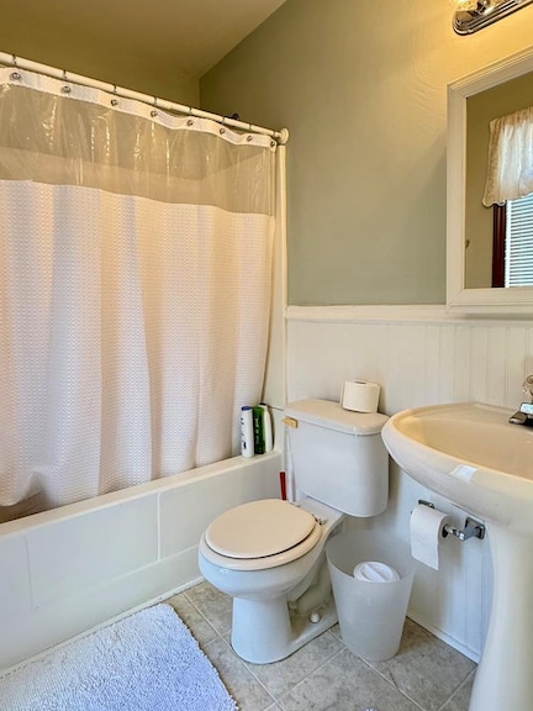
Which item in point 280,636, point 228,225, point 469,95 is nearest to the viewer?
point 469,95

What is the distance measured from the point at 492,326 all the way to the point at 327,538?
2.88 ft

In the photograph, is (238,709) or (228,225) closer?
(238,709)

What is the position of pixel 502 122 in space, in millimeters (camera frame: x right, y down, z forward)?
(626, -620, 1062)

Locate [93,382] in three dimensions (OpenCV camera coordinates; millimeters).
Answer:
(-612, 88, 1444)

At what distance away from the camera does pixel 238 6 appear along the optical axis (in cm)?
167

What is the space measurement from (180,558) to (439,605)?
36.7 inches

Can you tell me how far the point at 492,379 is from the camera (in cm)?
115

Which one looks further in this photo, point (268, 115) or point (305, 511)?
point (268, 115)

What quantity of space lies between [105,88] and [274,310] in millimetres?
1051

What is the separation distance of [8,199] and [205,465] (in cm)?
121

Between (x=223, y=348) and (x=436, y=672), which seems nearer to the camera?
(x=436, y=672)

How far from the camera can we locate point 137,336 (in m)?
1.52

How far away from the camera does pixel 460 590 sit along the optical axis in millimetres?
1318

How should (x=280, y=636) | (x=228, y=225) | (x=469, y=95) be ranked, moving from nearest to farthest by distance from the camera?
(x=469, y=95) < (x=280, y=636) < (x=228, y=225)

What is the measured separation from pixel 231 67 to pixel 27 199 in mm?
1308

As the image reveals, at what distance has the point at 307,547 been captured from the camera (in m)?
1.25

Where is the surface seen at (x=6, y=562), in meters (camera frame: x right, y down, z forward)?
(-0.79, 0.62, 1.27)

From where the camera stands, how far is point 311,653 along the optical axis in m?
1.34

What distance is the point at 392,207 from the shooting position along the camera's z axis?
137 centimetres

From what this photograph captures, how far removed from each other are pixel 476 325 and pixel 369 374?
41 cm

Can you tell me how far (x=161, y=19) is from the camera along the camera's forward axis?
1715 mm

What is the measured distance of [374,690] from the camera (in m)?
1.22
